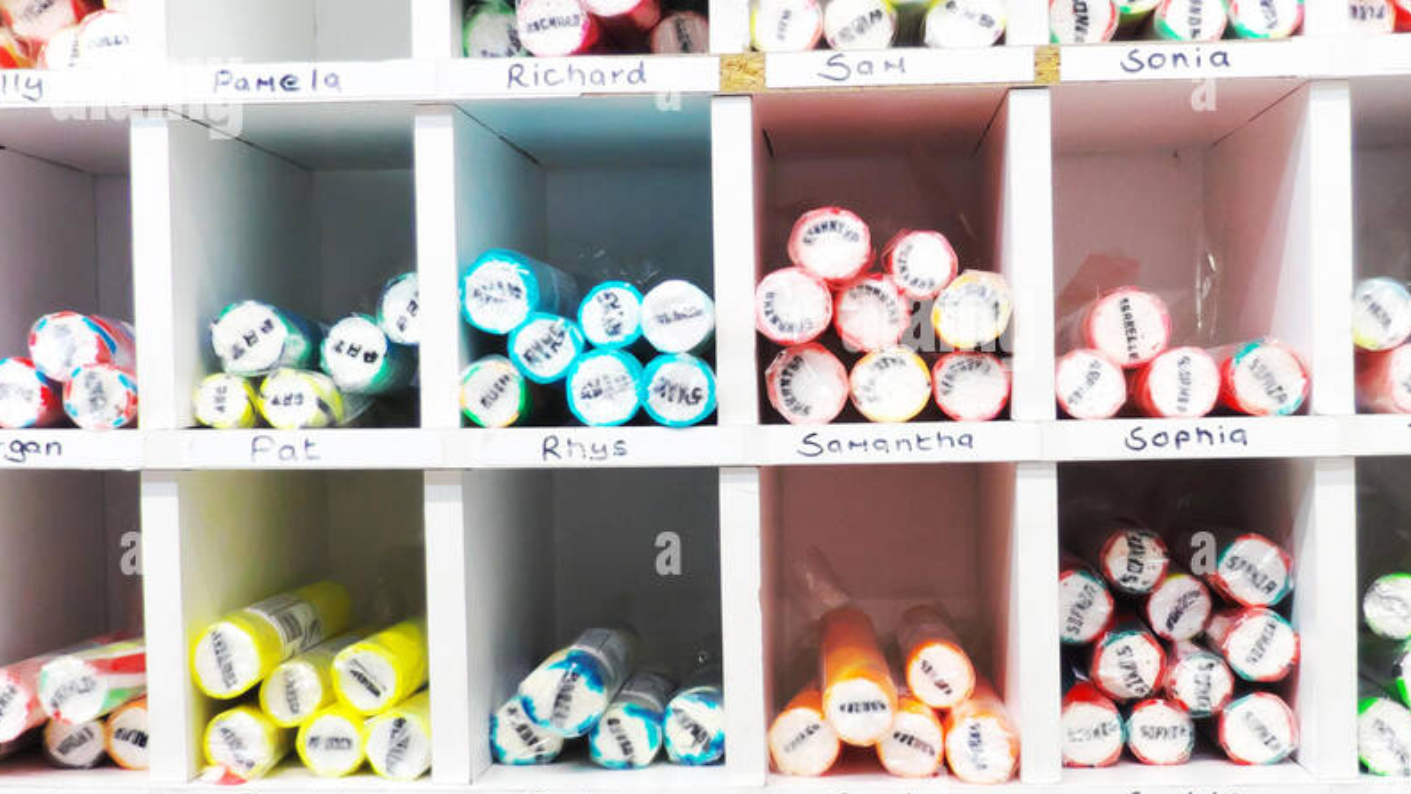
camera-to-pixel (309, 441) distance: 482 mm
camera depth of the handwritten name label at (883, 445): 477 mm
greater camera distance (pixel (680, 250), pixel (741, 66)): pixel (680, 250)
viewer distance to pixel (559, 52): 487 mm
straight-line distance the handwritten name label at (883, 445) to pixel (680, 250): 165 mm
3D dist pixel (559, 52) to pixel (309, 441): 141 mm
